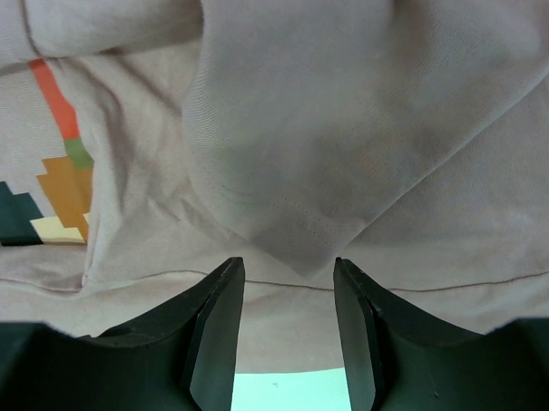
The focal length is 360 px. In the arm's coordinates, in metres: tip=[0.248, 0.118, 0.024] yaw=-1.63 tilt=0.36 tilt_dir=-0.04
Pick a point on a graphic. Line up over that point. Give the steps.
Graphic: at (54, 181)
Going straight down, the gripper lands at: (287, 252)
Offset right in the image: about -0.101 m
Offset up in the image: about 0.031 m
Image right, in the arm's axes = (cos(yaw), sin(yaw)) = (cos(-1.63), sin(-1.63)) = (-0.059, -0.998)
Image up, in the arm's axes = (-sin(yaw), cos(yaw)) = (0.998, -0.059)
Move = offset right * image right + offset up * image up = -0.101 * (-0.059, -0.998) + 0.031 * (0.998, -0.059) = (0.037, 0.099) m
New position = tip + move = (0.248, 0.118) + (0.037, 0.099) = (0.285, 0.217) m
Length of the move = sqrt(0.037^2 + 0.099^2) = 0.106 m
Lined up before the move (within 0.02 m)? 0.106 >= 0.02, so no
